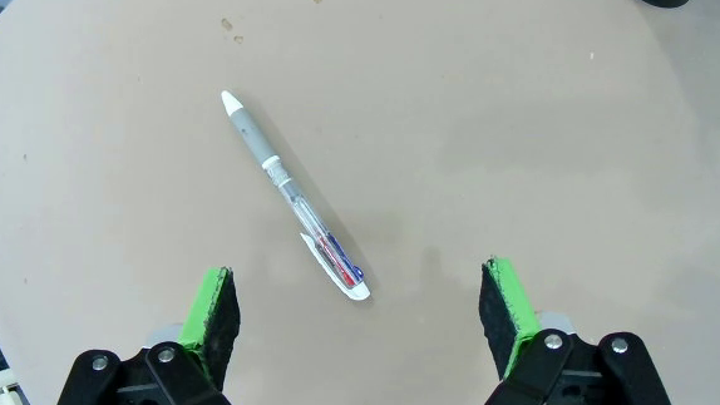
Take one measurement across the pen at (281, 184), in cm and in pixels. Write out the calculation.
Real size: about 13.6 cm
Opposite edges: (222, 101), (362, 298)
Size in pixels = sqrt((362 - 222)^2 + (298 - 101)^2) = 242 px
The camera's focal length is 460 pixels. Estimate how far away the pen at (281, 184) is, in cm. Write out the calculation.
Distance = focal length * real size / size in pixels = 460 * 13.6 / 242 = 25.9 cm
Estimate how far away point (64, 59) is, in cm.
28.5
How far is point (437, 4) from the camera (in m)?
0.251
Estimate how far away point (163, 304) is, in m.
0.255
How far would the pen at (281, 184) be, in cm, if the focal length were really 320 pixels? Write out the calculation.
Distance = focal length * real size / size in pixels = 320 * 13.6 / 242 = 18.0 cm
